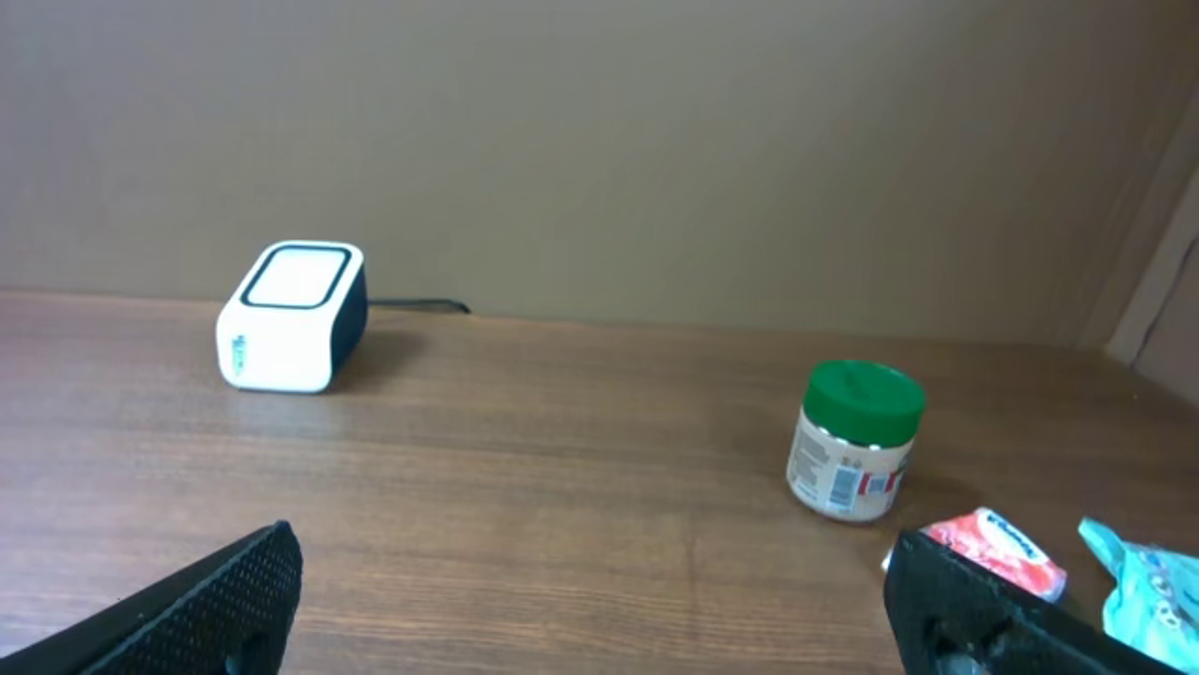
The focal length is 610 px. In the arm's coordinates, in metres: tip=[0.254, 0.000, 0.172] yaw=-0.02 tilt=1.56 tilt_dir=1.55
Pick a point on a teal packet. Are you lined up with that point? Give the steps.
Teal packet: pixel (1151, 608)
Going straight down, the gripper lands: below the picture
Gap right in the picture ≈ 0.281 m
Gap up in the picture ≈ 0.143 m
Picture right, in the arm's axes = (cos(yaw), sin(yaw)) = (cos(-0.02), sin(-0.02)) = (1.000, -0.020)
Picture up, in the arm's axes = (-sin(yaw), cos(yaw)) = (0.020, 1.000)
Move = gap right * picture right + gap up * picture up = 0.281 * (1.000, -0.020) + 0.143 * (0.020, 1.000) = (0.284, 0.137) m
Goal = tip + move = (0.254, 0.000) + (0.284, 0.137) = (0.538, 0.137) m
Length of the move = sqrt(0.284^2 + 0.137^2) = 0.315 m
Lined up (within 0.02 m)? 0.315 >= 0.02, so no
